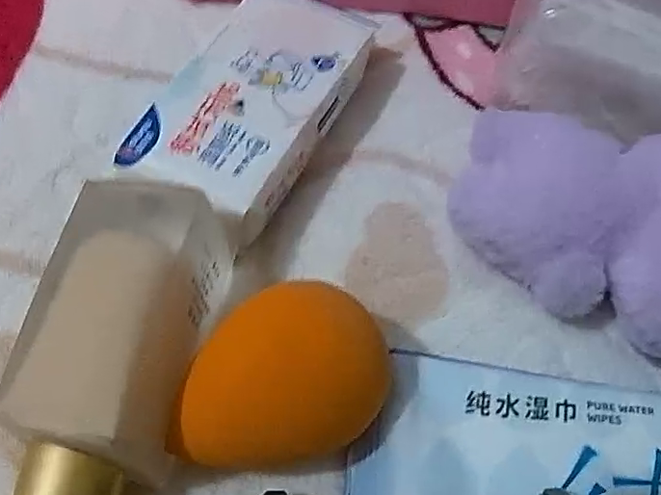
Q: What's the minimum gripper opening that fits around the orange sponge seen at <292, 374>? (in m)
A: Just about 0.041 m.
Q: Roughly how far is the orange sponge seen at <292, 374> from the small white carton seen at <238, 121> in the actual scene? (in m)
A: Straight line: 0.075 m.
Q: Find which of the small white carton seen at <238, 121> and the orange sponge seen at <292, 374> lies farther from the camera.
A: The small white carton is further away.
